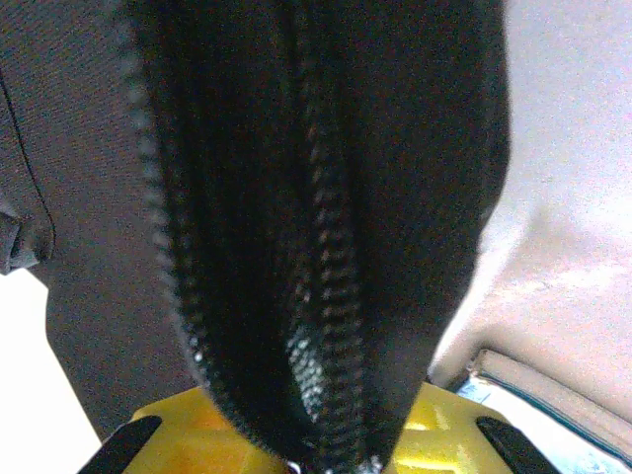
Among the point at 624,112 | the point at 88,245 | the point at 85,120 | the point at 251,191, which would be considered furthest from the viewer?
the point at 88,245

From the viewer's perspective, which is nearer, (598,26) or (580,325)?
(598,26)

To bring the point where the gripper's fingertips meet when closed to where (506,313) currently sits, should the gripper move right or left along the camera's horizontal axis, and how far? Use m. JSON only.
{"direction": "right", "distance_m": 0.054}

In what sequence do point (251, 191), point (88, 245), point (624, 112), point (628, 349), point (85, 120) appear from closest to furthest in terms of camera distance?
point (251, 191)
point (624, 112)
point (628, 349)
point (85, 120)
point (88, 245)

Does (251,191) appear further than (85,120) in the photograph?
No

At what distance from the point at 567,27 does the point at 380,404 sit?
0.076 metres

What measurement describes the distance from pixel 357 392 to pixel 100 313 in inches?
8.29

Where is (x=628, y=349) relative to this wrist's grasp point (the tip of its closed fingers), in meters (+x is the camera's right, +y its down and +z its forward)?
(0.077, -0.006, 0.002)

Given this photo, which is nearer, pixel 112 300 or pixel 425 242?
pixel 425 242

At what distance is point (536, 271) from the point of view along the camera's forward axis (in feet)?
0.324

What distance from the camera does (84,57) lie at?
0.141 metres

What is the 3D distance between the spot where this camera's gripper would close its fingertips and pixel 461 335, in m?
0.054

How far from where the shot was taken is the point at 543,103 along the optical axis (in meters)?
0.080

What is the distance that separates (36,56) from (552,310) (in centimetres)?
20.3

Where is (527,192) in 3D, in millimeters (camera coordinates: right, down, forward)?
(50, -11, 90)

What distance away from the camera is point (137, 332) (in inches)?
8.26

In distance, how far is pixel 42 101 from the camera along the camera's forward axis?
164 mm

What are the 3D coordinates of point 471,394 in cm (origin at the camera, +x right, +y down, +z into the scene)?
(4.9, 4.9, 12.1)

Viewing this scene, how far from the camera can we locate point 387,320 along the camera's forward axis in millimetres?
60

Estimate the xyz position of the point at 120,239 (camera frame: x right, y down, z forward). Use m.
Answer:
(-0.091, 0.001, 0.182)

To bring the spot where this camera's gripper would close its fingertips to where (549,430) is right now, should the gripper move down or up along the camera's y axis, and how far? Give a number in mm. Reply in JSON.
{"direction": "down", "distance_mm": 23}

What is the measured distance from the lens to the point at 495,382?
11.3 cm

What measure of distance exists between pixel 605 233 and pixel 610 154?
0.060 feet

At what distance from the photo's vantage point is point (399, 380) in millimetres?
62

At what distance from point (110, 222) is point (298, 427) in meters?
0.156

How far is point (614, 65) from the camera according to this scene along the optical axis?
0.232ft
